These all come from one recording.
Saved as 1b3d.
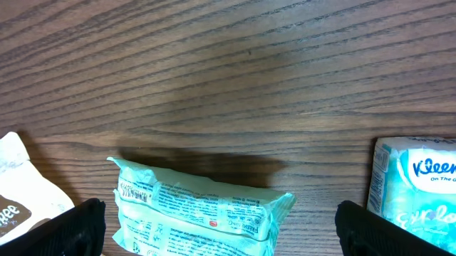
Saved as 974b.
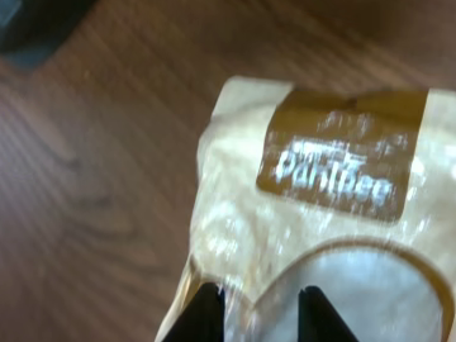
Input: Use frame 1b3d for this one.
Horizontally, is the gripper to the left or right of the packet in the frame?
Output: Right.
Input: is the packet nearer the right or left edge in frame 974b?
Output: Right.
